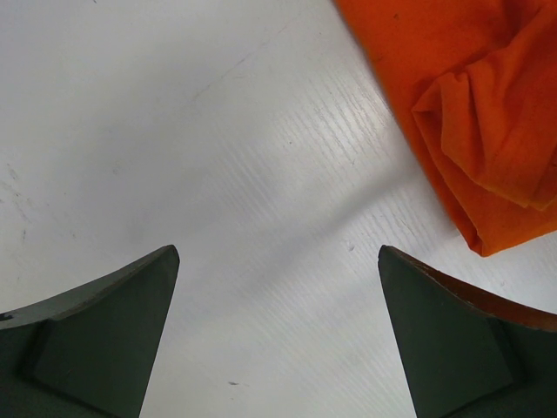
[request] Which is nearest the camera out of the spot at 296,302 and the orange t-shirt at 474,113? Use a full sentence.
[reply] Of the orange t-shirt at 474,113 and the spot at 296,302, the one nearer the lens is the orange t-shirt at 474,113.
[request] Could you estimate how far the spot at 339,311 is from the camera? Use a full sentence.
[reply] The distance from the camera to the spot at 339,311 is 24.6 cm.
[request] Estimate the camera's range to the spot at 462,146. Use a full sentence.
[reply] In this image, the depth of the spot at 462,146 is roughly 17.6 cm.
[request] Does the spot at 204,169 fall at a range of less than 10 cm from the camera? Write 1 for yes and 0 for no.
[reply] 0
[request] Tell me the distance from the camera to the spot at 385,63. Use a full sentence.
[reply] The distance between the lens and the spot at 385,63 is 20.0 cm.
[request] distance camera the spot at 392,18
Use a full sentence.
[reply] The distance from the camera to the spot at 392,18 comes out to 19.4 cm.
